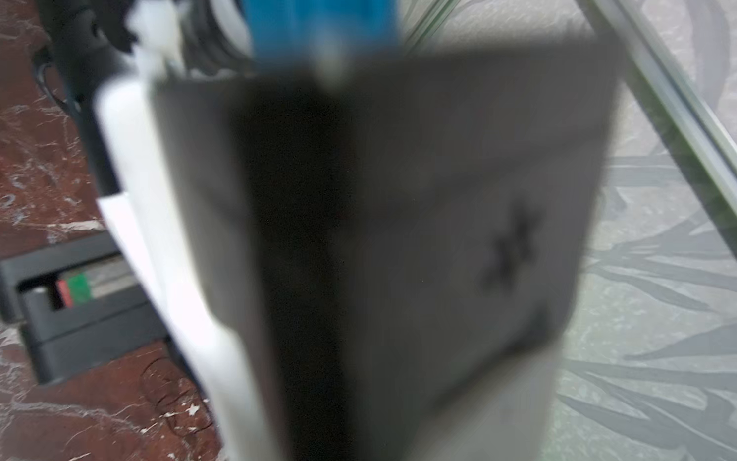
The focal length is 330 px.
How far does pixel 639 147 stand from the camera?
0.510 meters

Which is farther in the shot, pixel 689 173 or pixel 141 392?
pixel 689 173

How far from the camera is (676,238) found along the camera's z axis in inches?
18.90

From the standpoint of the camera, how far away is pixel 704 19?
0.468 m

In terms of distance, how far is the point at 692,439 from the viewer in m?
0.463

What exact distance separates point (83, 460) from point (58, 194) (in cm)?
25.6

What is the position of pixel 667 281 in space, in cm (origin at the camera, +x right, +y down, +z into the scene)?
(38.3, 6.2, 48.6)

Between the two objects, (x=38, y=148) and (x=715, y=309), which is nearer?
(x=38, y=148)

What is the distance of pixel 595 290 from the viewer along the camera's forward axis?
544 millimetres

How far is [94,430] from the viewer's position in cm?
28.1

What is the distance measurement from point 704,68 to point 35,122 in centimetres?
80.6

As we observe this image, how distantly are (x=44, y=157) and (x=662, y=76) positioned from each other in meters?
0.748

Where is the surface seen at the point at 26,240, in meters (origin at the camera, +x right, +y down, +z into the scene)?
(-0.351, 0.009, 0.302)

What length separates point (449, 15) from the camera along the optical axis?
29.65 inches

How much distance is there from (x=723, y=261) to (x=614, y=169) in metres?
0.156

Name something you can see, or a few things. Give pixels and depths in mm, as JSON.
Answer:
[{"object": "thin dark coil", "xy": [174, 397], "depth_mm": 329}]

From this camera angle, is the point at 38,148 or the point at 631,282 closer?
the point at 38,148

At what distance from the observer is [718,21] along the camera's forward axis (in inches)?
18.03
